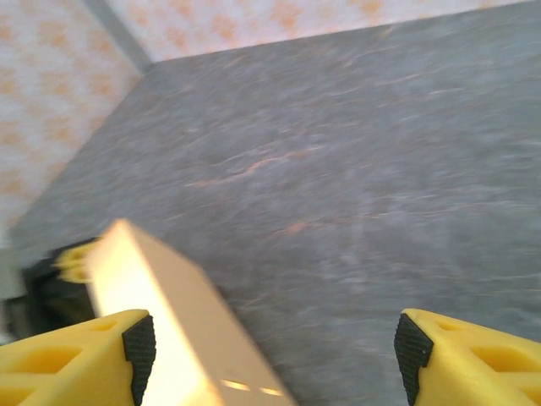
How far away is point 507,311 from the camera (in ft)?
0.712

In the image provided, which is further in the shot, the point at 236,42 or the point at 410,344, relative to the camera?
the point at 236,42

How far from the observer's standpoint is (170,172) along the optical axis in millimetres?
477

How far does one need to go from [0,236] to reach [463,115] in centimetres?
73.9

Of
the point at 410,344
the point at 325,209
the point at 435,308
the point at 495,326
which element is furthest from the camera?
the point at 325,209

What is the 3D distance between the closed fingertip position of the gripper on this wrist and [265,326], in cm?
20.2

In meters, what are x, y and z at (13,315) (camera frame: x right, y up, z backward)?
(-0.169, -0.075, -0.212)

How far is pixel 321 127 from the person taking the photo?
15.68 inches

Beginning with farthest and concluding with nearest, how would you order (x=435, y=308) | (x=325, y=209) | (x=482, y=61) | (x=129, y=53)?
(x=129, y=53)
(x=482, y=61)
(x=325, y=209)
(x=435, y=308)

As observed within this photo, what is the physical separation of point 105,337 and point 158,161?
18.45 inches

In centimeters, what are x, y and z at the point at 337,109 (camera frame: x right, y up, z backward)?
(7.8, 11.2, -40.6)

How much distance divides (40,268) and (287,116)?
1.048 ft

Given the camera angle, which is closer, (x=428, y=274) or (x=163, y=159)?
(x=428, y=274)

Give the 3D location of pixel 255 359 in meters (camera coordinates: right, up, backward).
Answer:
(-0.014, -0.120, -0.248)

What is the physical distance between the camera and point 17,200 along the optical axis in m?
0.644

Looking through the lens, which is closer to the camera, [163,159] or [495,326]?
[495,326]

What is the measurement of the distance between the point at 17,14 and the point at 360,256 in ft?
2.460

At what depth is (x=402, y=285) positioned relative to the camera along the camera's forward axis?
10.03 inches

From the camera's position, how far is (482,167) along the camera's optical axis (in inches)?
11.16

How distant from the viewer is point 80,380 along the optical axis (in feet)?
0.198

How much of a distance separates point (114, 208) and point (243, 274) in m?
0.269

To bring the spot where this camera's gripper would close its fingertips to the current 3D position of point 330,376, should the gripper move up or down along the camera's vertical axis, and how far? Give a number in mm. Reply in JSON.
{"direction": "down", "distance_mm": 93}

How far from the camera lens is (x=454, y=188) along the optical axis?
0.283 metres

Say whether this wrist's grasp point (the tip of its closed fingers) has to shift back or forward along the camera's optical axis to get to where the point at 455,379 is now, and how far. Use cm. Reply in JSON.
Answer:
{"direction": "back", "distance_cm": 2.9}

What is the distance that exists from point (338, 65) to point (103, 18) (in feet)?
1.862

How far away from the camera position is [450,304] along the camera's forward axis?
234 mm

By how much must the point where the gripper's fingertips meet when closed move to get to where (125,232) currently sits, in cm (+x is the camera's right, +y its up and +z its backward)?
(-10.9, 1.2, -14.6)
